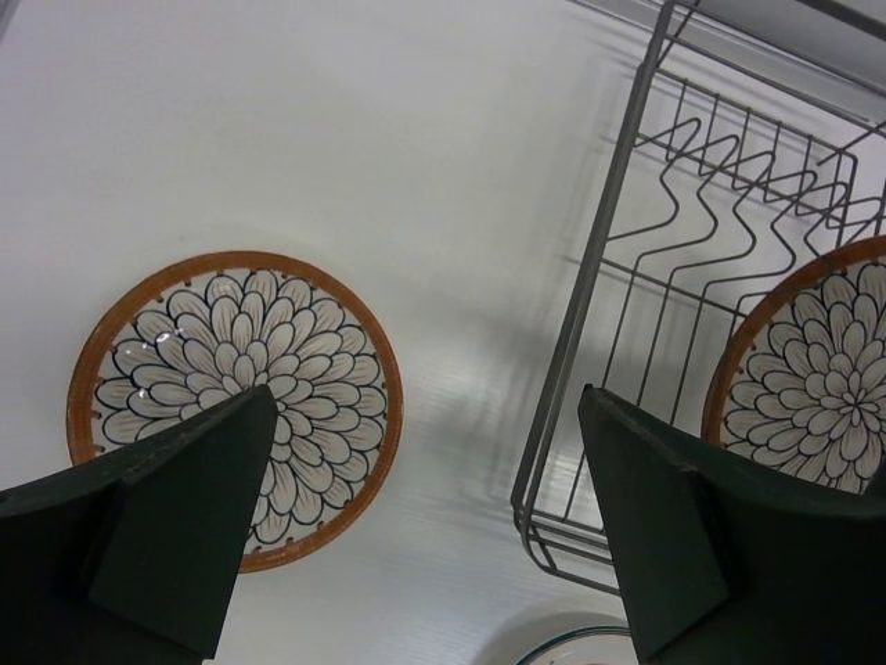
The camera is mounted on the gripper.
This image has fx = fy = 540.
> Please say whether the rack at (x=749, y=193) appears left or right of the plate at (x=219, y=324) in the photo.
Right.
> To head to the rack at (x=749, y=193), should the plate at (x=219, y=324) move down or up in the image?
Up.
